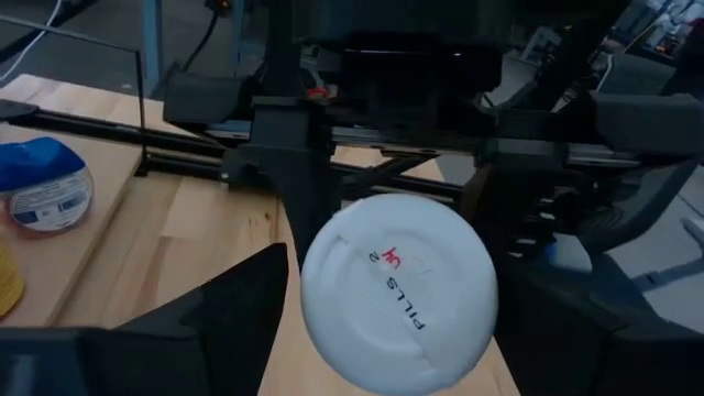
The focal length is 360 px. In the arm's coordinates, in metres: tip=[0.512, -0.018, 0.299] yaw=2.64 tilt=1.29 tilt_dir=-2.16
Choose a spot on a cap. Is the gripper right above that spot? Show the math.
Cap: pixel (399, 300)
Spot straight below the gripper: (387, 263)
Gap right in the picture ≈ -0.001 m
Gap up in the picture ≈ -0.020 m
Picture right, in the arm's axes = (cos(yaw), sin(yaw)) = (cos(2.64), sin(2.64)) = (-0.877, 0.481)
Picture up, in the arm's axes = (-sin(yaw), cos(yaw)) = (-0.481, -0.877)
Move = gap right × picture right + gap up × picture up = -0.001 × (-0.877, 0.481) + (-0.020) × (-0.481, -0.877) = (0.010, 0.017) m
Goal = tip + move = (0.512, -0.018) + (0.010, 0.017) = (0.522, -0.001) m
Length of the move = √(0.010² + 0.017²) = 0.01972 m
Lined up (within 0.02 m)? 0.01972 < 0.02, so yes
